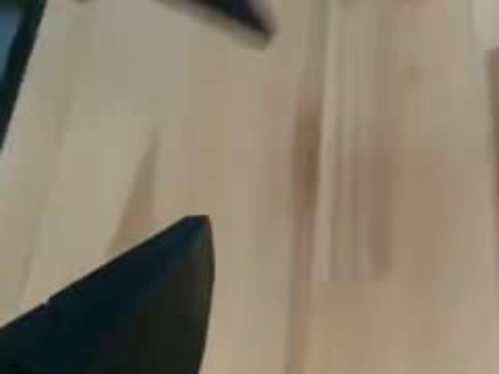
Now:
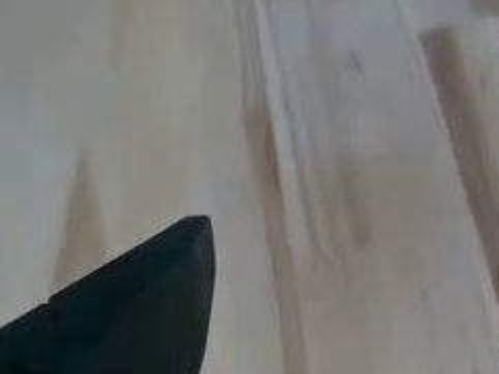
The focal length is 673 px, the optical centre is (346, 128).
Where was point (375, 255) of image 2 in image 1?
[390, 285]
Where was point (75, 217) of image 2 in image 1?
[135, 197]
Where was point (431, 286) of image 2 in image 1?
[438, 330]
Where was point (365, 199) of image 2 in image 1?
[392, 224]
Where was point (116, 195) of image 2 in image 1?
[172, 181]
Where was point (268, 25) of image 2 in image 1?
[338, 25]
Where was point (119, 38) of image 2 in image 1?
[203, 25]
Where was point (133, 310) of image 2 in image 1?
on the gripper
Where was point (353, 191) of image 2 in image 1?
[382, 213]
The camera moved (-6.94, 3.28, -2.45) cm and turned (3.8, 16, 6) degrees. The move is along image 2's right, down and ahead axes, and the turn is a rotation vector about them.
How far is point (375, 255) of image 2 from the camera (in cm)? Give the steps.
Same point in image 1: (390, 285)
Lens distortion: small
With the camera's turn undone = (390, 285) rotated by (-3.8, -16, -6) degrees = (219, 341)
Parallax in x = 219 − 375 = -156 px
Pixels from centre = 219 − 346 = -127 px
Depth = (focal length × move right − pixels from centre × move ahead) / parallax = (673 × (-6.94) − (-127) × (-2.45)) / (-156) = (-4670.62 − 311.15) / (-156) = -4981.77 / (-156) = 31.9 cm
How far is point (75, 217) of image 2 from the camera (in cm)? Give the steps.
Same point in image 1: (135, 197)
Lens distortion: small
With the camera's turn undone = (135, 197) rotated by (-3.8, -16, -6) degrees = (-89, 292)
Parallax in x = -89 − 75 = -164 px
Pixels from centre = -89 − 346 = -435 px
Depth = (focal length × move right − pixels from centre × move ahead) / parallax = (673 × (-6.94) − (-435) × (-2.45)) / (-164) = (-4670.62 − 1065.75) / (-164) = -5736.37 / (-164) = 35.0 cm
